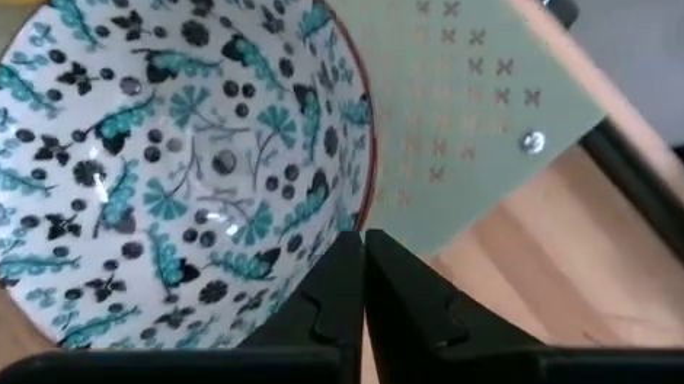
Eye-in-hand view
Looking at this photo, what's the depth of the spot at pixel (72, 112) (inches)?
About 6in from the camera.
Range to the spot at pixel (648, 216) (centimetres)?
It's roughly 33cm from the lens.
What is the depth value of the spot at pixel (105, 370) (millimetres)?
I'd estimate 34mm.
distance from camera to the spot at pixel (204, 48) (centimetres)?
Maybe 17cm.
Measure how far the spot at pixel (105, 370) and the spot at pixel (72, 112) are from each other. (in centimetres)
Roughly 15cm in a straight line.
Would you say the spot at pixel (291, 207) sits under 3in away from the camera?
Nope
